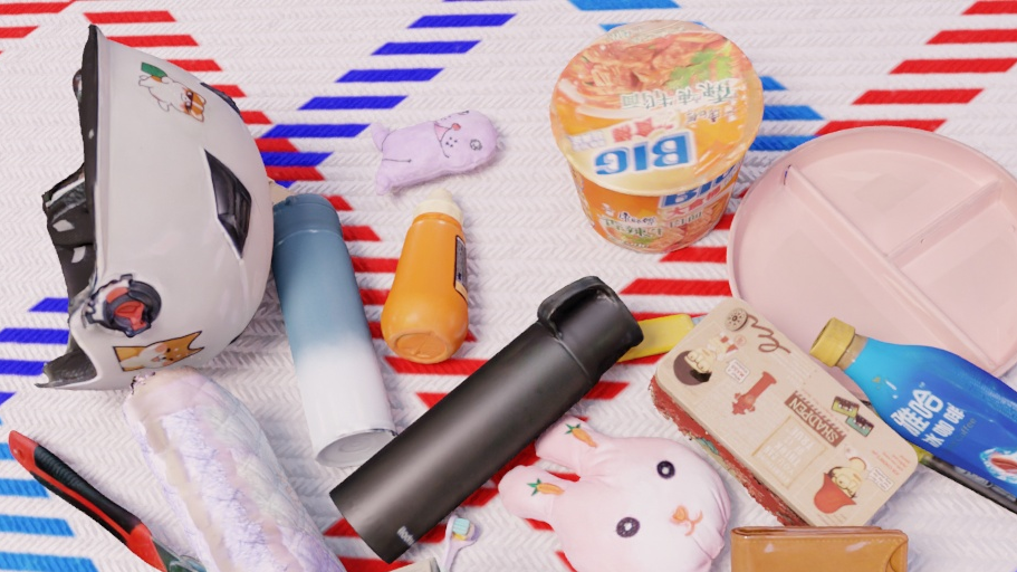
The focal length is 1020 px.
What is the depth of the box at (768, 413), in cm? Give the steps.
Edges: (686, 332), (879, 510)
Physical size parallel to the image plane ≈ 18.0 cm
Size in the image = sqrt((879 - 686)^2 + (510 - 332)^2) = 263 px
Distance from the camera = focal length * physical size / size in the image = 1020 * 18.0 / 263 = 69.8 cm
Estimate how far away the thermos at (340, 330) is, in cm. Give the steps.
Edges: (290, 196), (361, 464)
Physical size parallel to the image plane ≈ 21.3 cm
Size in the image = sqrt((361 - 290)^2 + (464 - 196)^2) = 277 px
Distance from the camera = focal length * physical size / size in the image = 1020 * 21.3 / 277 = 78.4 cm
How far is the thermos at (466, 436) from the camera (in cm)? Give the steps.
Edges: (357, 534), (620, 298)
Physical size parallel to the image plane ≈ 24.8 cm
Size in the image = sqrt((620 - 357)^2 + (534 - 298)^2) = 353 px
Distance from the camera = focal length * physical size / size in the image = 1020 * 24.8 / 353 = 71.7 cm
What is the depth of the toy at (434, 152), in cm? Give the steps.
Edges: (380, 160), (497, 140)
Physical size parallel to the image plane ≈ 9.9 cm
Size in the image = sqrt((497 - 380)^2 + (160 - 140)^2) = 119 px
Distance from the camera = focal length * physical size / size in the image = 1020 * 9.9 / 119 = 84.9 cm
